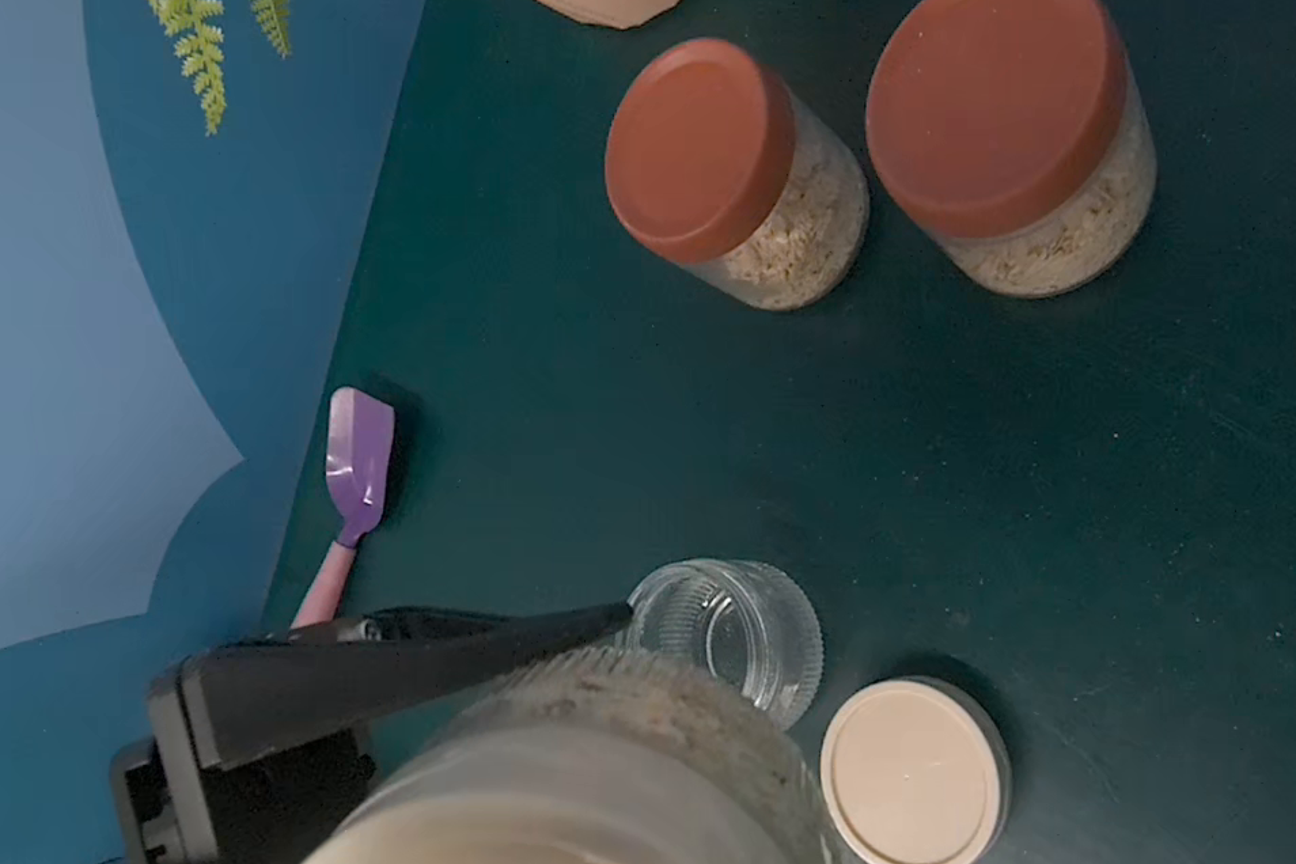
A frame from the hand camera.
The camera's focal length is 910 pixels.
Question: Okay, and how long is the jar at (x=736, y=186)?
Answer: A ruler laid along the jar at (x=736, y=186) would read about 122 mm.

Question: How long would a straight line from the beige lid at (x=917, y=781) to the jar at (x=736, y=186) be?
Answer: The estimated distance from the jar at (x=736, y=186) to the beige lid at (x=917, y=781) is 243 mm.

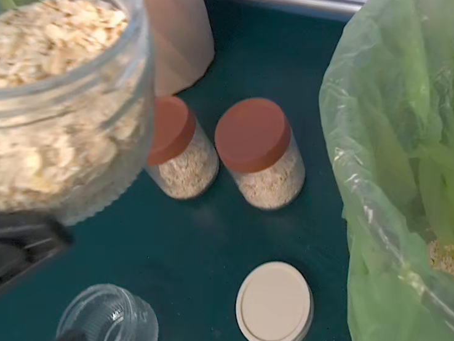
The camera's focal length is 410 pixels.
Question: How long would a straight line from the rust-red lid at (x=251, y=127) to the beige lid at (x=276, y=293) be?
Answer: The estimated distance from the beige lid at (x=276, y=293) to the rust-red lid at (x=251, y=127) is 167 mm.

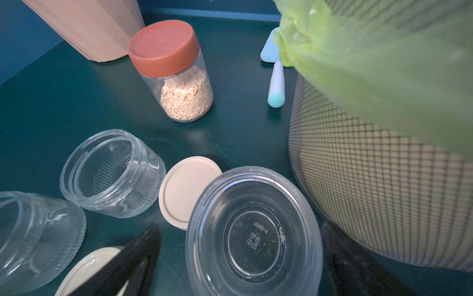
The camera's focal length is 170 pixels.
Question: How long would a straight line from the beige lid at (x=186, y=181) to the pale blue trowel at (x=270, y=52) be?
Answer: The estimated distance from the pale blue trowel at (x=270, y=52) to the beige lid at (x=186, y=181) is 279 mm.

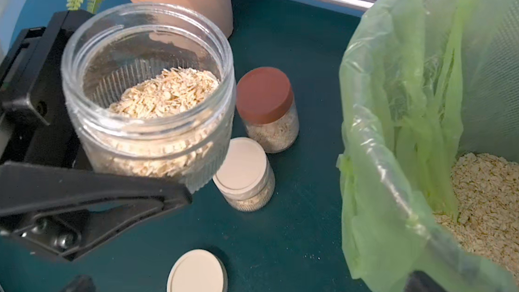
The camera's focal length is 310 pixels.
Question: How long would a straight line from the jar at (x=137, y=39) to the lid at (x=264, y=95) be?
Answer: The estimated distance from the lid at (x=264, y=95) to the jar at (x=137, y=39) is 285 mm.

